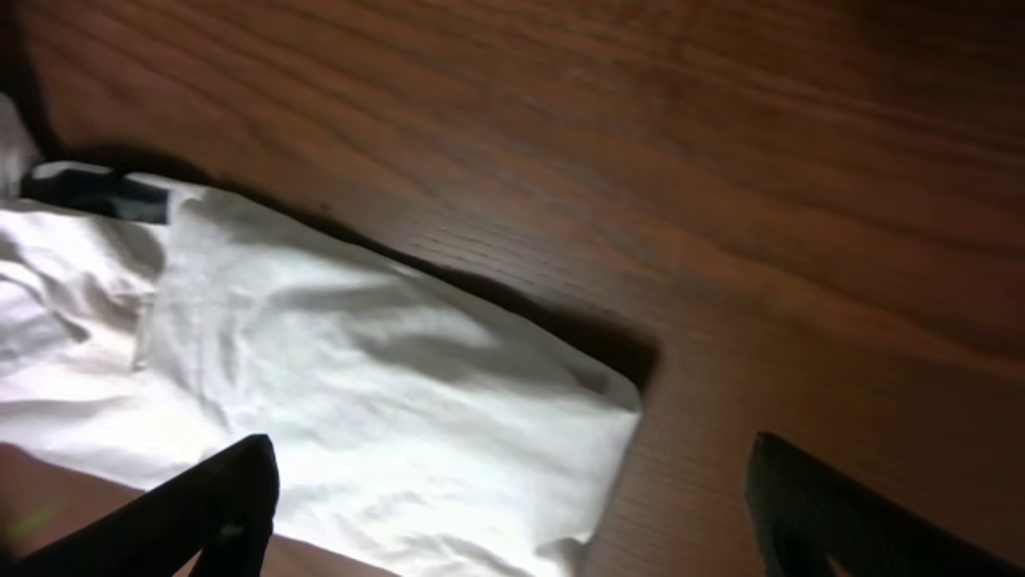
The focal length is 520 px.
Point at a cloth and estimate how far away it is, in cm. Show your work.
Pixel: (446, 422)
Opposite edges: (42, 296), (612, 479)
Apparent size = √((612 - 42)² + (479 - 296)²) = 599 px
Real size ≈ 29.5 cm
Distance from the camera = focal length × real size / apparent size = 520 × 29.5 / 599 = 25.6 cm
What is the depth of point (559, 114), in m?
0.210
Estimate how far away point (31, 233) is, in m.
0.242
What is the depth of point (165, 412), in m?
0.291
